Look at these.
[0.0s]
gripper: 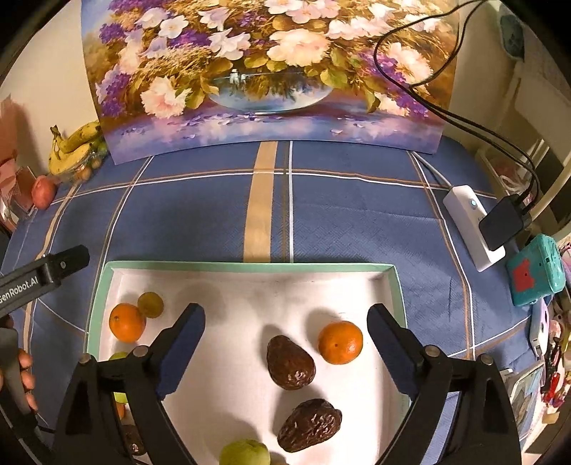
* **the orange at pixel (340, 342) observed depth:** 0.145 m
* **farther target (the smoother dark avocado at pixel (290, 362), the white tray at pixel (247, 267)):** The white tray
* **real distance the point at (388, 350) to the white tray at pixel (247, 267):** 0.131 m
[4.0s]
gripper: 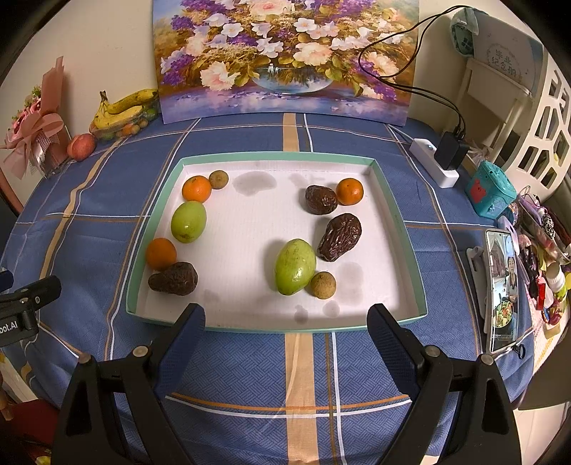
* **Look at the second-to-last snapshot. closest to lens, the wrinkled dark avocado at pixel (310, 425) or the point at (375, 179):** The wrinkled dark avocado at pixel (310, 425)
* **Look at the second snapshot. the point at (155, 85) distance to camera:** 0.394 m
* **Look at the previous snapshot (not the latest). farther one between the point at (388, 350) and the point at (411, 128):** The point at (411, 128)
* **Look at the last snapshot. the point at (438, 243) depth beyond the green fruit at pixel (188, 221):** 0.034 m
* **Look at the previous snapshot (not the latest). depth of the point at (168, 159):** 0.296 m
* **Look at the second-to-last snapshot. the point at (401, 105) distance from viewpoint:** 0.238 m
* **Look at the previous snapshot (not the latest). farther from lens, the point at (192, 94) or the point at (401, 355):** The point at (192, 94)
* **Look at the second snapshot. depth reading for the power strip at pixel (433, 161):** 0.314 m
